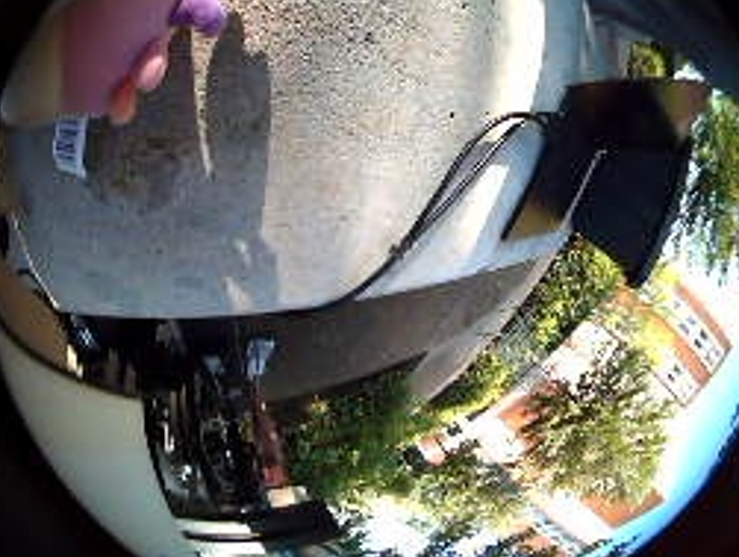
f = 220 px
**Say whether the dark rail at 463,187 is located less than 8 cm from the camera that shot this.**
no

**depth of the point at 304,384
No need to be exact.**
It's roughly 145 cm from the lens.

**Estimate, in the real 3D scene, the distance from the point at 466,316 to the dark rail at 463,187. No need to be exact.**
I get 220 cm.

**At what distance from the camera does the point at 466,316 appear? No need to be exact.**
Estimated at 213 cm.

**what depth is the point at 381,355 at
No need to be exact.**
Roughly 166 cm.

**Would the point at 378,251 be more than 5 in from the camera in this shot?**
yes

